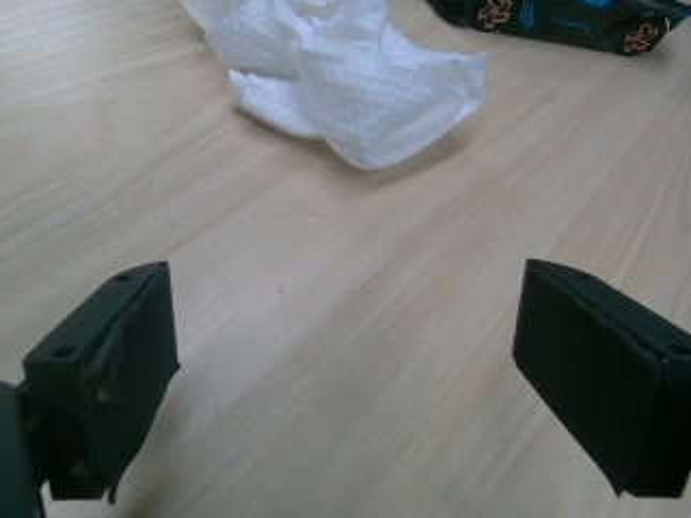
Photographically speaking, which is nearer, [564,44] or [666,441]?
[666,441]

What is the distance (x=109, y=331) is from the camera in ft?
0.224

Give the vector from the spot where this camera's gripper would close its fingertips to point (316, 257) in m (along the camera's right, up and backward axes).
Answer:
(-0.008, 0.008, -0.035)

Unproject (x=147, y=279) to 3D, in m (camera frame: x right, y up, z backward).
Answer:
(-0.036, -0.004, -0.083)

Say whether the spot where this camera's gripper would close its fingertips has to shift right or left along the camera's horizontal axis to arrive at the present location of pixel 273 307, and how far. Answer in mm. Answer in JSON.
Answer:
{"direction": "left", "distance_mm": 20}

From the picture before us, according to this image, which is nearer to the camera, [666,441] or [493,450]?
[666,441]

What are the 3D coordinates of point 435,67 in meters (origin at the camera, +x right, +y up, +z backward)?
(0.033, 0.072, -0.181)

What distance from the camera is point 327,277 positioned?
0.479 ft

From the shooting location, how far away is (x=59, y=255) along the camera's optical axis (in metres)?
0.124

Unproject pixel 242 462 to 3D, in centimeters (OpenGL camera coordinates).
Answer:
(-2.5, -4.9, -11.1)

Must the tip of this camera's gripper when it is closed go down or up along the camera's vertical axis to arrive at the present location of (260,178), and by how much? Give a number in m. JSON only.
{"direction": "up", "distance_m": 0.035}

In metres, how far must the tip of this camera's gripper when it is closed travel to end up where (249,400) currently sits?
0.038

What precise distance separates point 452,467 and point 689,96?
0.264 meters

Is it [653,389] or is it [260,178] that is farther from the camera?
[260,178]

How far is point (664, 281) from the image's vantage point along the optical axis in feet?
0.618

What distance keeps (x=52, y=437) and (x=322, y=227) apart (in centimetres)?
10.7

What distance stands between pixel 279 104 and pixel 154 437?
116 millimetres

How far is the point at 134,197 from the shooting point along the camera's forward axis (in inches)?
5.54

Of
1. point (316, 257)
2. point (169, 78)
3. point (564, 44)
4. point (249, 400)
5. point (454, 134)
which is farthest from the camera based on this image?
point (564, 44)

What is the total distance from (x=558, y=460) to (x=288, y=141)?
133 mm

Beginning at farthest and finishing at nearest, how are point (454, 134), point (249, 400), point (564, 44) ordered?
point (564, 44) > point (454, 134) > point (249, 400)

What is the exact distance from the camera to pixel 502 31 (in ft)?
0.842

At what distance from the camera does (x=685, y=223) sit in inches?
8.35

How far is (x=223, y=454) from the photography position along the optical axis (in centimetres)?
11.1

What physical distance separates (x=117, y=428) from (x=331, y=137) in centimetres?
11.6

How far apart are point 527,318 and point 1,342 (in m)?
0.123

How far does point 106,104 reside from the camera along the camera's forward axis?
15.7 centimetres
